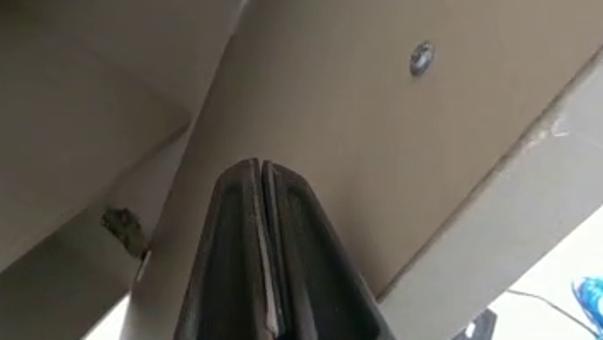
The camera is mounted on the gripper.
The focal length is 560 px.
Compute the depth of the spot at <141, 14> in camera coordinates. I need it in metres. 0.473
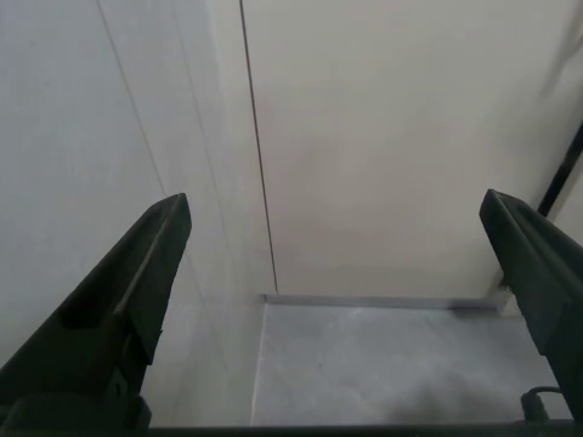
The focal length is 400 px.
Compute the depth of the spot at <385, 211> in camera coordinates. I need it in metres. 0.635
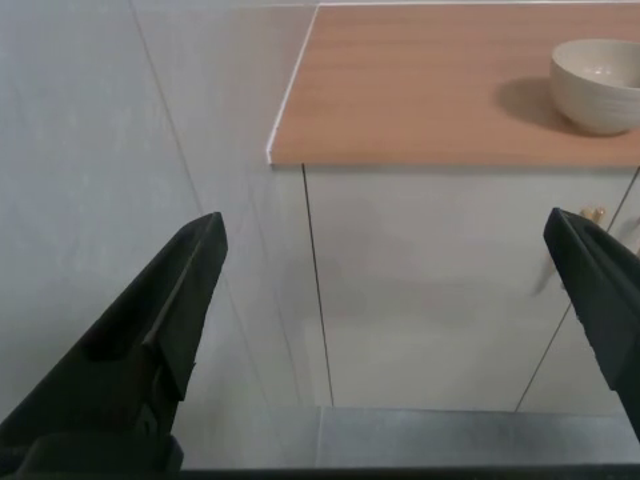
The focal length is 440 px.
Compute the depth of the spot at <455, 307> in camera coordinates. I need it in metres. 0.573
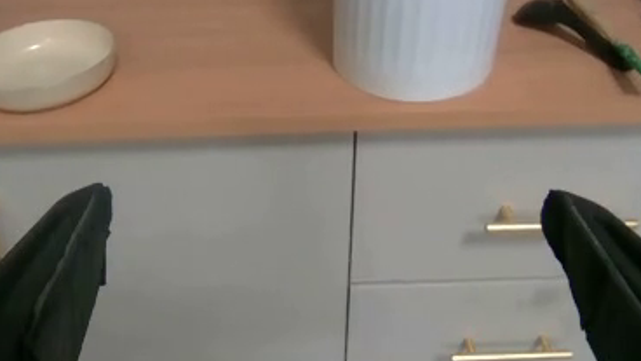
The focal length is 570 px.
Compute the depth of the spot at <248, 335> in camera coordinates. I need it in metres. 0.612
